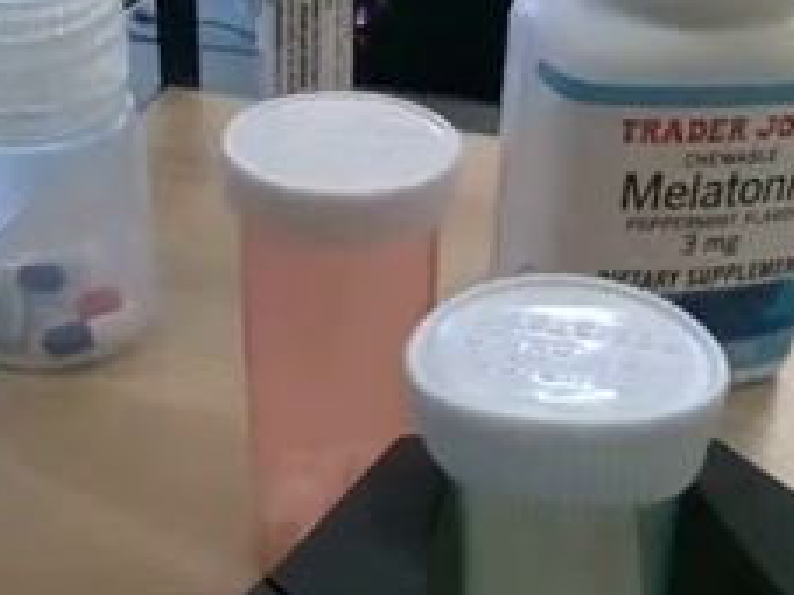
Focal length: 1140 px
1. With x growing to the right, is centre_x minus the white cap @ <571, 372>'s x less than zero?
Yes.
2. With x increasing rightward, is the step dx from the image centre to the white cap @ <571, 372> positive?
Yes.
